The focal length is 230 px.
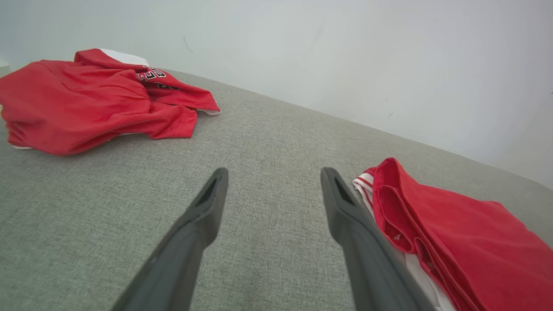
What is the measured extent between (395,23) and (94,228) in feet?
2.135

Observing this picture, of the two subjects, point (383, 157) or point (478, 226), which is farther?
point (383, 157)

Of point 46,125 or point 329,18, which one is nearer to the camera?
point 46,125

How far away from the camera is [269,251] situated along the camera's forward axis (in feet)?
0.607

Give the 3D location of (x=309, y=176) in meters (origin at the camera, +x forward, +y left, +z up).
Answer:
(0.260, -0.036, -0.023)

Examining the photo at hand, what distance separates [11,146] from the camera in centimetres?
19.7

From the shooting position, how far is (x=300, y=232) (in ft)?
0.668

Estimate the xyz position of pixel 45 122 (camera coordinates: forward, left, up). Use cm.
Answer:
(17.7, 18.8, 2.6)

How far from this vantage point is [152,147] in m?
0.234

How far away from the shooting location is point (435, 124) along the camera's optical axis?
0.644m

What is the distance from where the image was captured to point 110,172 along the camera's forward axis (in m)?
0.199

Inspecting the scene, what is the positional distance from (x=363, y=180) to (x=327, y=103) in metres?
0.406

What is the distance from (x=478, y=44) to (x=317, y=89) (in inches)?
15.43

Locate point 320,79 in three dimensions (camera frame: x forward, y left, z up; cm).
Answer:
(59.8, -11.1, 19.6)

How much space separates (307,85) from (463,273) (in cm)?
51.7

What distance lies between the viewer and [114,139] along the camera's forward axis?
0.229 m

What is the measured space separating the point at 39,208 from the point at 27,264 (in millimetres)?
44

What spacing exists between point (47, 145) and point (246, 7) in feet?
1.621

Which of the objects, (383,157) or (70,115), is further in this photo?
(383,157)

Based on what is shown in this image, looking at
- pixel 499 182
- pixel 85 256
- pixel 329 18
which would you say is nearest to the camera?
pixel 85 256

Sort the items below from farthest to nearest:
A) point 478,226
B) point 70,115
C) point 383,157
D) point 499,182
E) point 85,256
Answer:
point 499,182
point 383,157
point 478,226
point 70,115
point 85,256

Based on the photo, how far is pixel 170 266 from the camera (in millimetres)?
62

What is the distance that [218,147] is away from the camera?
258mm
